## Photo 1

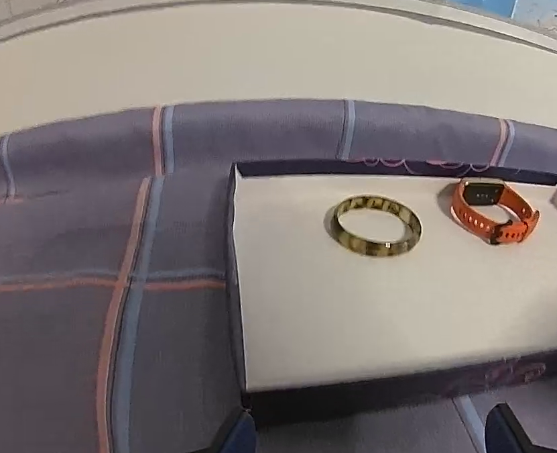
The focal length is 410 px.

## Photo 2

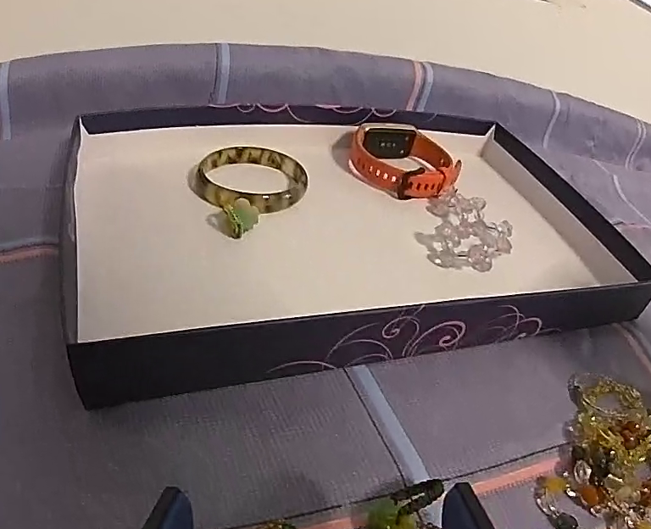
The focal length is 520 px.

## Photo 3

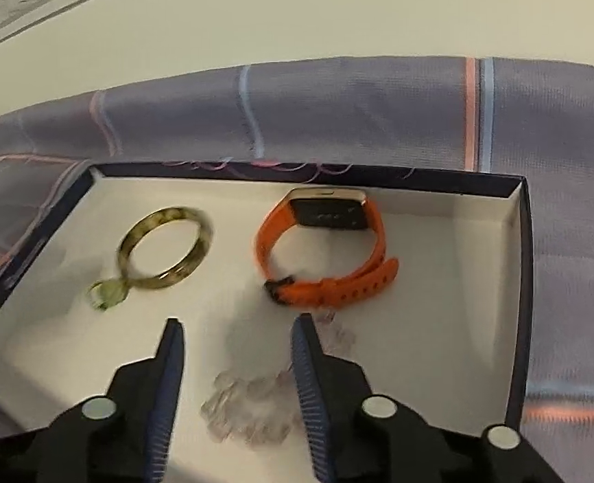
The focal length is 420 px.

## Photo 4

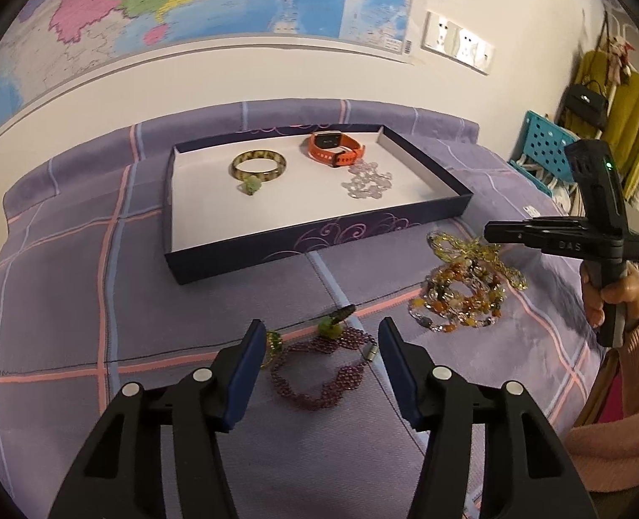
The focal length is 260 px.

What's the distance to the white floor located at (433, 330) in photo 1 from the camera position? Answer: About 206 mm.
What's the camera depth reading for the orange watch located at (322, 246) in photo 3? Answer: About 221 mm.
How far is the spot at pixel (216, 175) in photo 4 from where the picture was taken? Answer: About 254 mm.
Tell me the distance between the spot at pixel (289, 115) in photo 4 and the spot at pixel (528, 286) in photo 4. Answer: About 395 mm.
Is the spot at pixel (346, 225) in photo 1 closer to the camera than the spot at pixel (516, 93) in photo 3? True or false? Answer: False.
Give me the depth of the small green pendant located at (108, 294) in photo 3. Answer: About 229 mm.
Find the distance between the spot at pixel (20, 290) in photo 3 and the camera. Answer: About 243 mm.
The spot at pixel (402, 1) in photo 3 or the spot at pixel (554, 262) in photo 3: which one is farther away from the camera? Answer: The spot at pixel (402, 1) in photo 3.
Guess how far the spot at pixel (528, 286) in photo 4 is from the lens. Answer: About 202 mm.
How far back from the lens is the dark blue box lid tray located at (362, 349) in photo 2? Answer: About 192 mm.
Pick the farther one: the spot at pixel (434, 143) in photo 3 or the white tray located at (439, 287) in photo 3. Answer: The spot at pixel (434, 143) in photo 3.
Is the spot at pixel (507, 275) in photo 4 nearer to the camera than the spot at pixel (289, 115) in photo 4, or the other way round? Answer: The spot at pixel (507, 275) in photo 4.
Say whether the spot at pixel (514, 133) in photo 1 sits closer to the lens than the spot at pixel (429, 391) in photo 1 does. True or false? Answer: False.
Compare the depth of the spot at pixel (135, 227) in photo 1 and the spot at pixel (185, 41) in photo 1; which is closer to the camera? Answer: The spot at pixel (135, 227) in photo 1.
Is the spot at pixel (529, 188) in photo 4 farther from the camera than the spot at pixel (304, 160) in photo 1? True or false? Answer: True.
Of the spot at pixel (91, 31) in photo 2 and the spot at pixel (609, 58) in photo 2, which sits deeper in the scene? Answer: The spot at pixel (609, 58) in photo 2.
